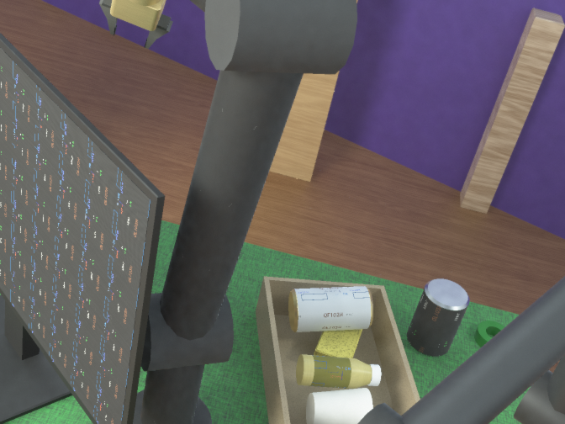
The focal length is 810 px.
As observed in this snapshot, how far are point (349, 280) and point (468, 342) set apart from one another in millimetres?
232

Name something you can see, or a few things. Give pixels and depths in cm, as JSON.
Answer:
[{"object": "bottle", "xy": [335, 372], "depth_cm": 111.4}, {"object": "can", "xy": [437, 317], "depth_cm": 125.6}, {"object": "cup", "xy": [338, 406], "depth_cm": 109.4}]

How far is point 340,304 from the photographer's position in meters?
1.22

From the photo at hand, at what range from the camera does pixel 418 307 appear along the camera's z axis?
1.29 m

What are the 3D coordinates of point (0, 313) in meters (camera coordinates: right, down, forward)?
(-0.410, 0.147, 1.186)

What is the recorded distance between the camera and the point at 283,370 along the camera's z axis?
1.21 meters

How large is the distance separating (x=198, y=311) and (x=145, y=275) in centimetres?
14.0

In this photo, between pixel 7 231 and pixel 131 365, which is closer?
pixel 131 365

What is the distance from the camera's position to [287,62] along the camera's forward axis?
25.06 inches

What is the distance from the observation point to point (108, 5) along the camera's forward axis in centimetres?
110.3

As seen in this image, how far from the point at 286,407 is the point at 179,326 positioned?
0.758 feet

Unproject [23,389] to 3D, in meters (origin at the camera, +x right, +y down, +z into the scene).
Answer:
(-0.343, 0.236, 1.082)

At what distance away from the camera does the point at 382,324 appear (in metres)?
1.27

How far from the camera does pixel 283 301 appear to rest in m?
1.30

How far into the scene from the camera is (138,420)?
3.433ft

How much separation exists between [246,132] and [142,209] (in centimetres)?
12.2

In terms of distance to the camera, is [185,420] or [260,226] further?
[260,226]
